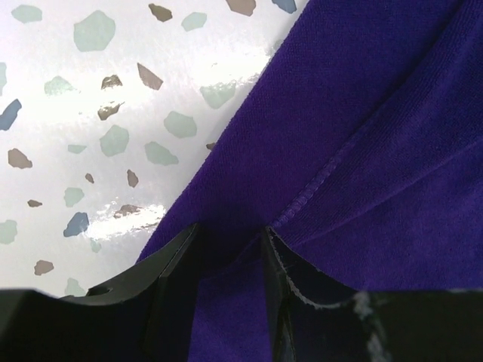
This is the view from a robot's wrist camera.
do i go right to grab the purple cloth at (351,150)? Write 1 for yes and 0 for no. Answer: 1
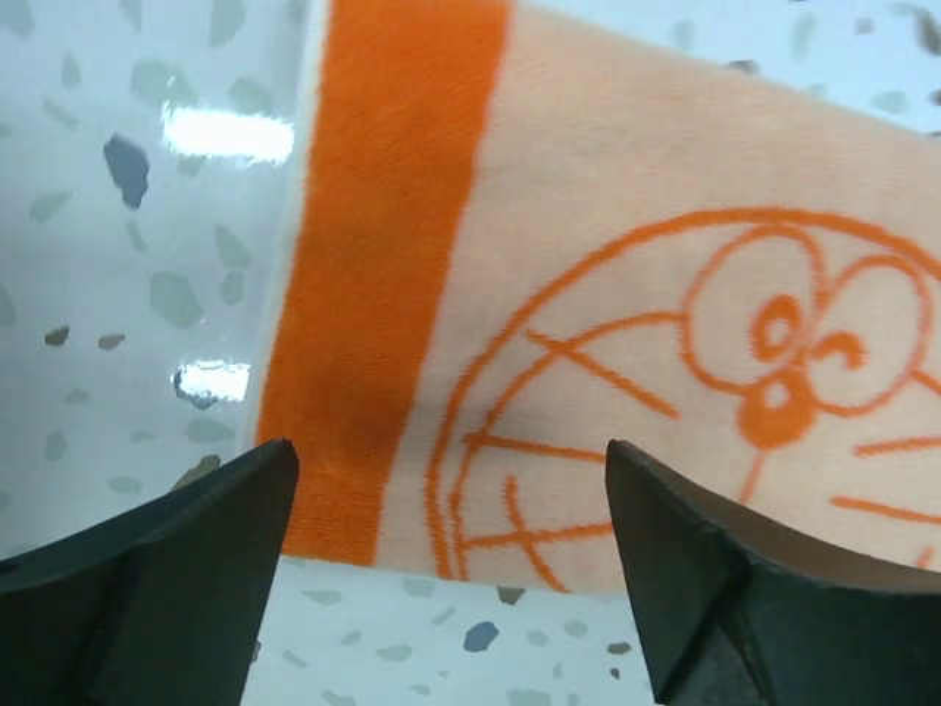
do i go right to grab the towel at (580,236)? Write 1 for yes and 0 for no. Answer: 1
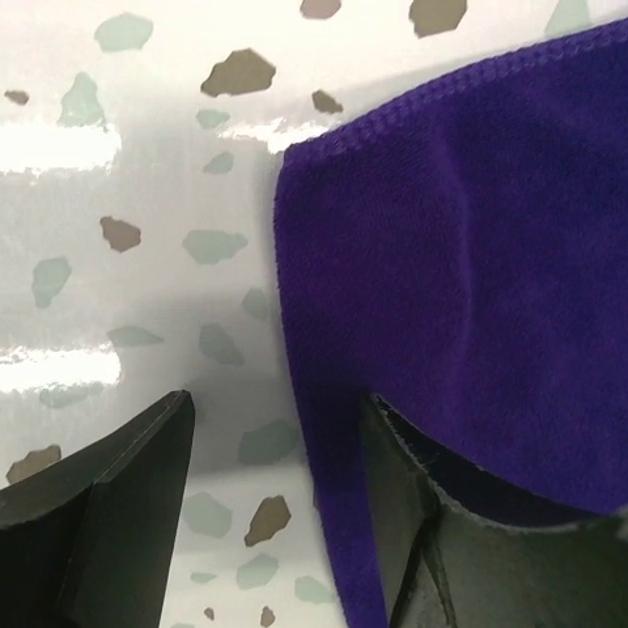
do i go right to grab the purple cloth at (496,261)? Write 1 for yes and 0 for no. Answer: 1
